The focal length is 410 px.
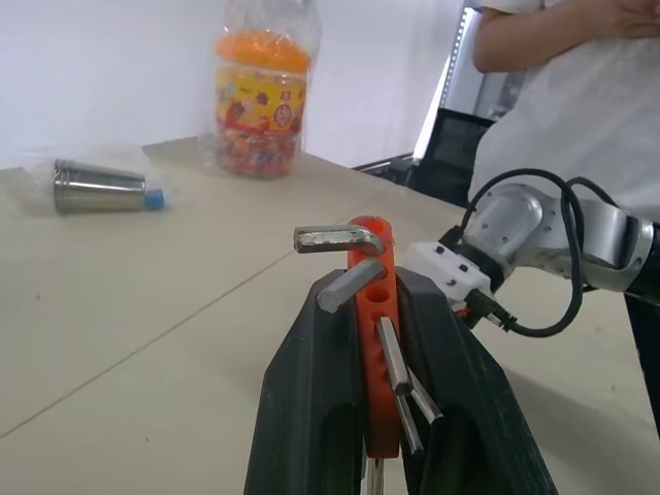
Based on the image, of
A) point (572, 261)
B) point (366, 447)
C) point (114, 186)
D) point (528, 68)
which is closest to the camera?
point (366, 447)

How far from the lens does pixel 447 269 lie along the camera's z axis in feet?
0.848

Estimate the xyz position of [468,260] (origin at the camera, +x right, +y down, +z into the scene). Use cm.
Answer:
(9.1, 0.7, 27.1)

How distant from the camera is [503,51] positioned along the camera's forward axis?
2.373 feet

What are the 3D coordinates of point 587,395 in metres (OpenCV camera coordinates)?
(0.232, 0.133, 0.365)

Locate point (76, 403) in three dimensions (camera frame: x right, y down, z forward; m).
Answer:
(-0.168, 0.102, 0.262)

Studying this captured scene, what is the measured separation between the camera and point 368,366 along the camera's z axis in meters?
0.069

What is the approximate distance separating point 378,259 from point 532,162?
2.330 ft

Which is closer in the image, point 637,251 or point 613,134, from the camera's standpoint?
point 637,251

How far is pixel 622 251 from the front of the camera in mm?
281

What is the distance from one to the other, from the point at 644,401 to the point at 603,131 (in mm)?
423

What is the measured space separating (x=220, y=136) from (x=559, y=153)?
55.1cm

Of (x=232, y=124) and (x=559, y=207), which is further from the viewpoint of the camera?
(x=232, y=124)

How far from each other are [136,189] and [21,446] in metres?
0.310

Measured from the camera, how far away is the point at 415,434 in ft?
0.197

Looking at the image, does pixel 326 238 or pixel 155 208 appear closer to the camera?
pixel 326 238

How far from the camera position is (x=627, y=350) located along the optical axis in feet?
1.475

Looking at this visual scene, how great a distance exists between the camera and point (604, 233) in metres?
0.278

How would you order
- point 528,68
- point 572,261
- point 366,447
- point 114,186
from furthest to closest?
point 528,68
point 114,186
point 572,261
point 366,447

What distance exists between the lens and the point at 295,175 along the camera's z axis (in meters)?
0.736

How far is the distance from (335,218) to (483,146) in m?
0.347

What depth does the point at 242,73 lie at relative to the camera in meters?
0.592
